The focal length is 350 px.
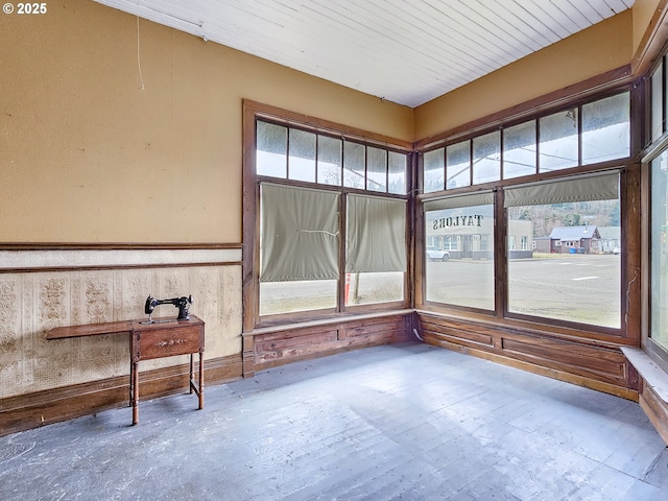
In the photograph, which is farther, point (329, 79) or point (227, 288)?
point (329, 79)

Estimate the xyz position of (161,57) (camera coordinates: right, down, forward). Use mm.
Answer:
(-1574, -1754, 3145)

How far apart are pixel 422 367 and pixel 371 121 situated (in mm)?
3170

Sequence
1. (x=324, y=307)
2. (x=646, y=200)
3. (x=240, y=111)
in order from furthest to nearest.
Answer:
(x=324, y=307) → (x=240, y=111) → (x=646, y=200)

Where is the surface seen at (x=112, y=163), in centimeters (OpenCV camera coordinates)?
(-188, -74, 293)

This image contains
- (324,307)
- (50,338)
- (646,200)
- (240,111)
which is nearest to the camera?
(50,338)

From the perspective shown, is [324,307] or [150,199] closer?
[150,199]

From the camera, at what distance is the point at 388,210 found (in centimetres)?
482

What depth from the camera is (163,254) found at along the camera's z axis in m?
3.16

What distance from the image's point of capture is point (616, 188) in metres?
3.13

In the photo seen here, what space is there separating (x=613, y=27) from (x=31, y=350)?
5554 mm

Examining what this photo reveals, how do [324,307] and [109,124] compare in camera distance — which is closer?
[109,124]

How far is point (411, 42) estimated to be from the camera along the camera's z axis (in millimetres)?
3467

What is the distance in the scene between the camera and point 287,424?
102 inches

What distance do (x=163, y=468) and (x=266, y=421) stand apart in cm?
77

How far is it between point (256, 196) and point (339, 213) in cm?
112

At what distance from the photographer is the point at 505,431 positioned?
2.48 metres

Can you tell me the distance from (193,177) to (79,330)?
1.59 m

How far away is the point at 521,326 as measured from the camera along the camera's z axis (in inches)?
150

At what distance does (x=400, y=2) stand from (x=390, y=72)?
1.16 m

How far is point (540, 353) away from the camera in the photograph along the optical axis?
362 cm

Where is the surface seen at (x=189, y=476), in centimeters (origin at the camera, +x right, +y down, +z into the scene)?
(-84, 131, 201)

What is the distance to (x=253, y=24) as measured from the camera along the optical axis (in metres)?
3.16
